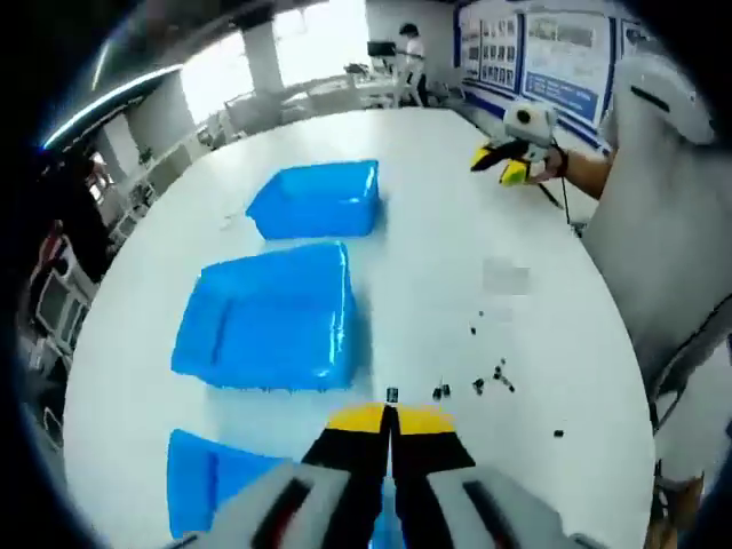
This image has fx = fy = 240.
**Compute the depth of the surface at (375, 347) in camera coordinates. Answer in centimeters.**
20.9

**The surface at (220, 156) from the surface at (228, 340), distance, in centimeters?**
85.8

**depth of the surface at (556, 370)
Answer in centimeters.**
17.9

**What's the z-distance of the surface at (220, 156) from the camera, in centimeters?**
64.6

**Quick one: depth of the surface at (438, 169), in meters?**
0.391

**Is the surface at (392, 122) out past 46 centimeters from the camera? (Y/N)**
Y

